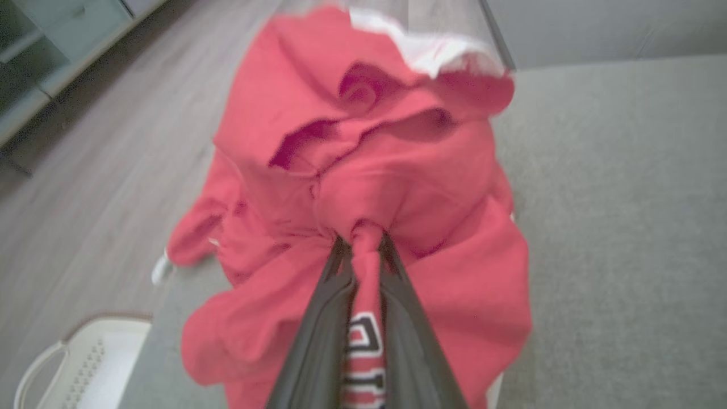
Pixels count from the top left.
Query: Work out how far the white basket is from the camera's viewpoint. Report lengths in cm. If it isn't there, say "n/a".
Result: 45.8 cm
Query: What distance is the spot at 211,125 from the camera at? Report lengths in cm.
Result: 104.5 cm
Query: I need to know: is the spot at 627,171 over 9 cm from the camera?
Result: yes
